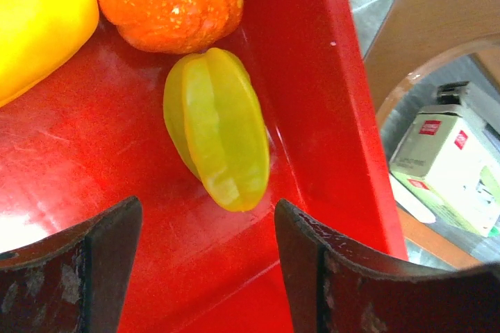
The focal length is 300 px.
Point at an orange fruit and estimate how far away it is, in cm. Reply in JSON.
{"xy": [171, 21], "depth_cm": 12.6}
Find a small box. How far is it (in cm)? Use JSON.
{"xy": [453, 166], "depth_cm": 21.8}
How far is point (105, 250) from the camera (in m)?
0.10
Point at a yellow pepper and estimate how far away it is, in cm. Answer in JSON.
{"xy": [1, 48], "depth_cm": 10.3}
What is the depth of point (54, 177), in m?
0.17
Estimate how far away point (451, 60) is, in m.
0.18
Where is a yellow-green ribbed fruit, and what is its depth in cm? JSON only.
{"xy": [220, 125], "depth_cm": 14.7}
